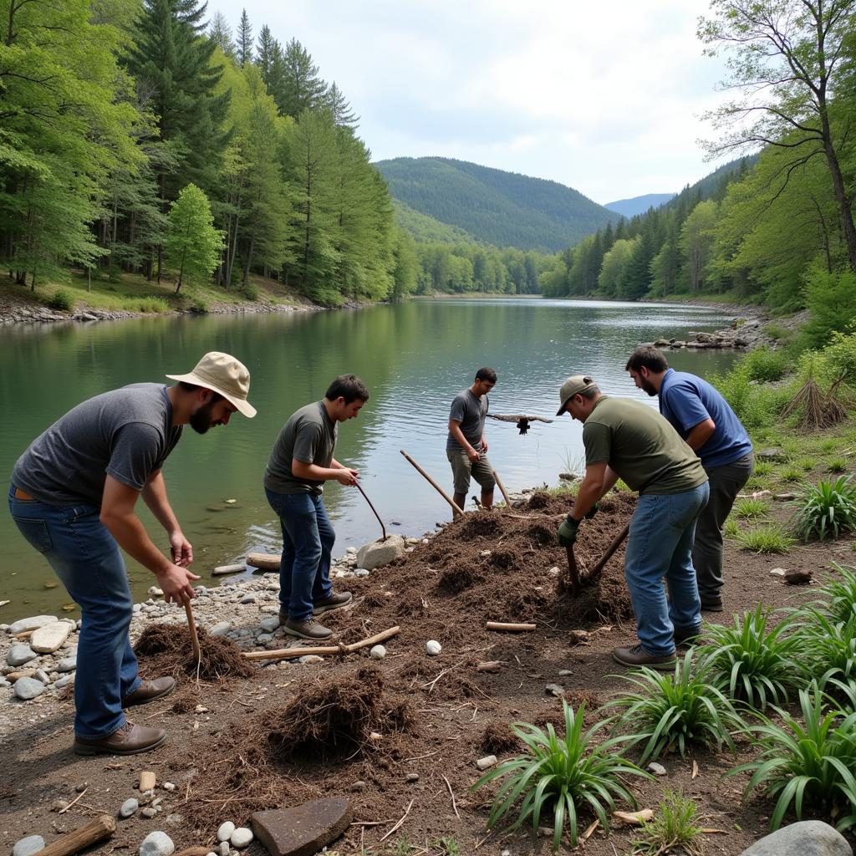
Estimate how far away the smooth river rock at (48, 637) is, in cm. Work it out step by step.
Edges: (30, 644), (72, 627)
Physical span ~ 40.9 cm
Span in pixels = sqrt((72 - 30)**2 + (644 - 627)**2) = 45 px
Focal length ~ 630 px
Distance from the camera = focal length * physical span / span in pixels = 630 * 40.9 / 45 = 572.6 cm
